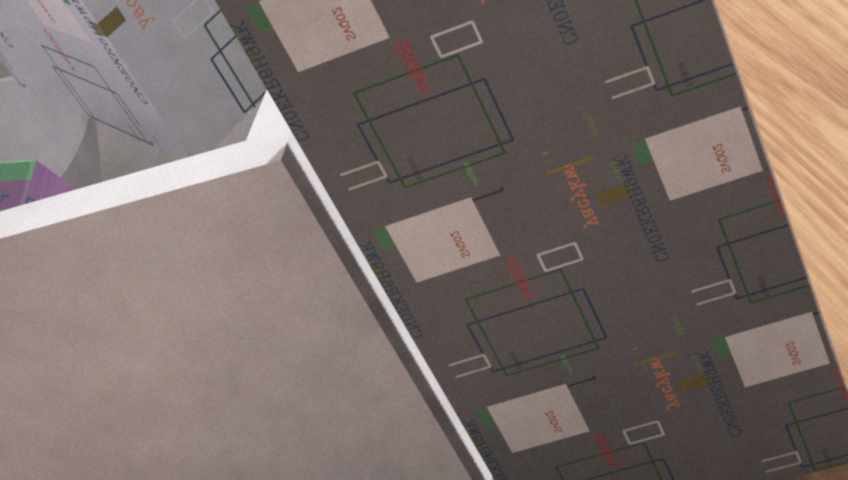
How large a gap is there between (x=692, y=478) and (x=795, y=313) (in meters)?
0.055

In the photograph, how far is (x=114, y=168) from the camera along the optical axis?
0.607m

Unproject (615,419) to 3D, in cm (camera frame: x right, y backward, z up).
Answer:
(4.4, -32.0, -4.2)

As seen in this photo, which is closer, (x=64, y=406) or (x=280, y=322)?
(x=280, y=322)

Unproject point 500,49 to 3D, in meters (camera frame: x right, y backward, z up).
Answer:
(0.014, -0.261, 0.036)

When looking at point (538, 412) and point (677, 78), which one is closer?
point (677, 78)

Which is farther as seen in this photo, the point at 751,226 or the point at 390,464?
the point at 390,464

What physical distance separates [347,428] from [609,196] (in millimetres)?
108

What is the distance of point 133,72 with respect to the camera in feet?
1.418

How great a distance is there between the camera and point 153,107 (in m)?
0.442

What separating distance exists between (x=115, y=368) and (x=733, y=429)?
0.505 ft

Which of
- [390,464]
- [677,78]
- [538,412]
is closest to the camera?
[677,78]

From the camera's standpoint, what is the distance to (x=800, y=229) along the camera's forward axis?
397 mm

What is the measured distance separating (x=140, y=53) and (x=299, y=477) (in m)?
0.148

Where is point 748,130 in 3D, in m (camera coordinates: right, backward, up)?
(0.064, -0.271, 0.021)

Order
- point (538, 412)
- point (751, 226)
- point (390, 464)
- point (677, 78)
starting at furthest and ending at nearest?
point (390, 464), point (538, 412), point (751, 226), point (677, 78)

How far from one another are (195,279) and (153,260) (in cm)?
1.1

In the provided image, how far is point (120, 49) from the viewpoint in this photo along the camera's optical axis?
1.399ft

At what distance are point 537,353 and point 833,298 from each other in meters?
0.106

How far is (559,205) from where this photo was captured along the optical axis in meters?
0.283

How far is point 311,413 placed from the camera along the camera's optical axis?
351 millimetres

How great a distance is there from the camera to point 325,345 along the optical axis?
335mm

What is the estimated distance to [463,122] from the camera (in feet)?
0.890
